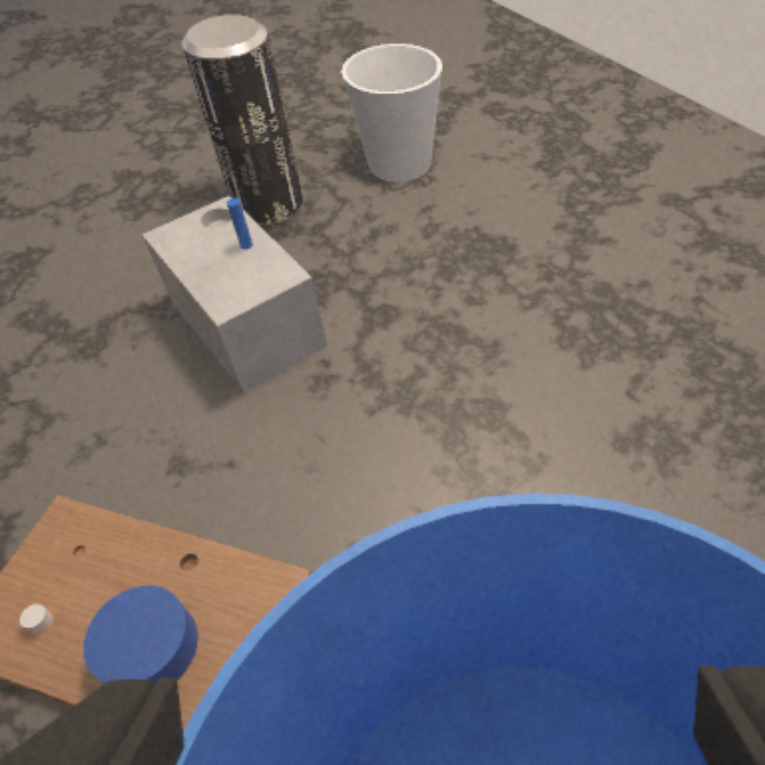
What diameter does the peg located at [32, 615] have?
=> 1 cm
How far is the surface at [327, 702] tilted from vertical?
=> 6 deg
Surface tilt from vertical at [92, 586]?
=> 90 deg
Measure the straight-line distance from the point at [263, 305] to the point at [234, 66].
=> 16 cm
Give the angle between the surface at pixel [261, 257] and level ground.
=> 0 deg
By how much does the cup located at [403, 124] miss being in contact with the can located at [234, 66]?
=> 5 cm
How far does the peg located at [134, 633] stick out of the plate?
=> 2 cm
